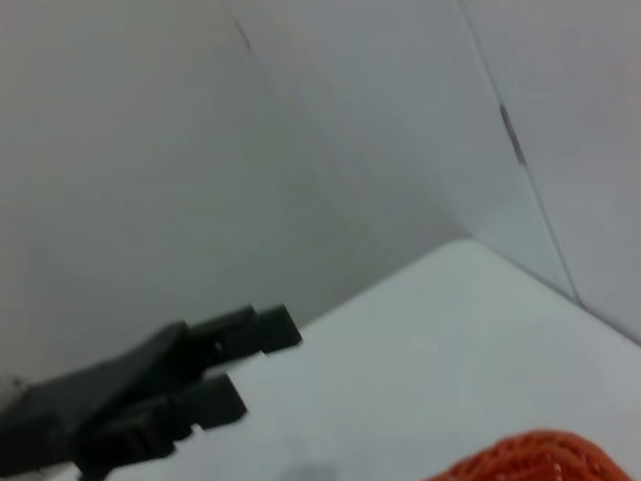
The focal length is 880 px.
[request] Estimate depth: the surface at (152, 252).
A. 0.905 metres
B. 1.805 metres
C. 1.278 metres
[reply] C. 1.278 metres
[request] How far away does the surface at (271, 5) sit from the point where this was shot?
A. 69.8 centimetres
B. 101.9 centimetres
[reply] B. 101.9 centimetres
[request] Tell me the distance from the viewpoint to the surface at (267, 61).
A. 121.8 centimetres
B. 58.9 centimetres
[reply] A. 121.8 centimetres
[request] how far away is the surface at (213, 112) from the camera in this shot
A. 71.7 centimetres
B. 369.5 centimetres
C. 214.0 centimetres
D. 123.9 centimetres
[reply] D. 123.9 centimetres
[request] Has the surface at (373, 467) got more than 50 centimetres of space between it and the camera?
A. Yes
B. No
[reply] A. Yes
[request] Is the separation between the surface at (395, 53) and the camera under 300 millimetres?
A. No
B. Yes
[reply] A. No
